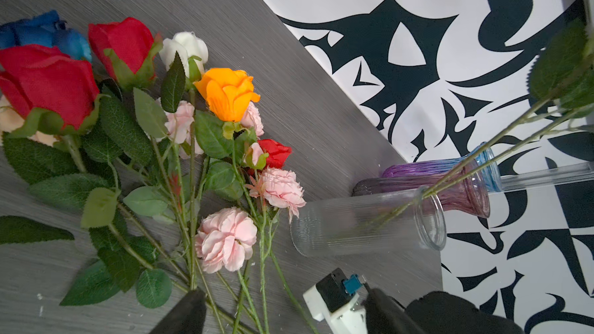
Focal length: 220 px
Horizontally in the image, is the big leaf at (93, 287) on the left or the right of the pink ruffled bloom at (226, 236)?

left

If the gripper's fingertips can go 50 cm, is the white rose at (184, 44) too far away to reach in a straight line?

no

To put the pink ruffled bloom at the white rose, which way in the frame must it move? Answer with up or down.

up

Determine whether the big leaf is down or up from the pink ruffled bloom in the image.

down

